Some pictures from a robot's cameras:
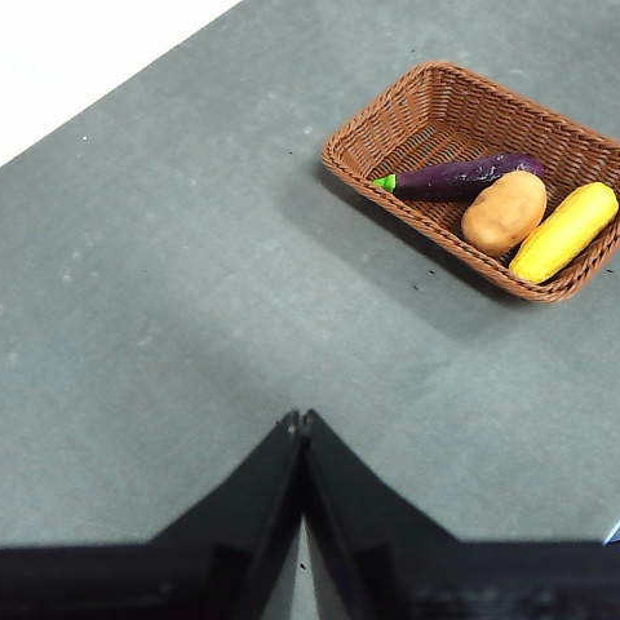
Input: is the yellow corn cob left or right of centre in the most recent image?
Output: Right.
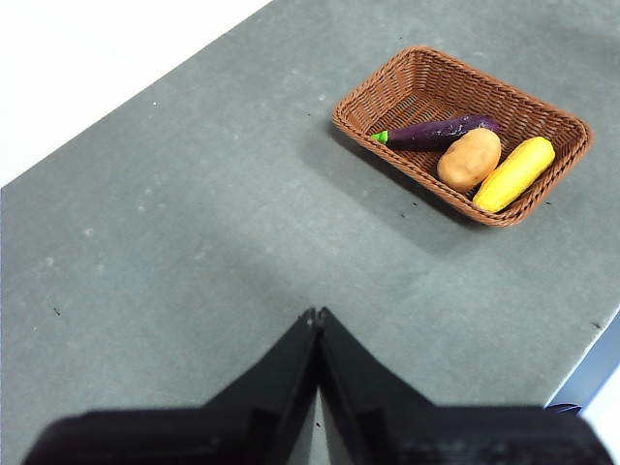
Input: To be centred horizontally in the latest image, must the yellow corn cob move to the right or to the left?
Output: Left.
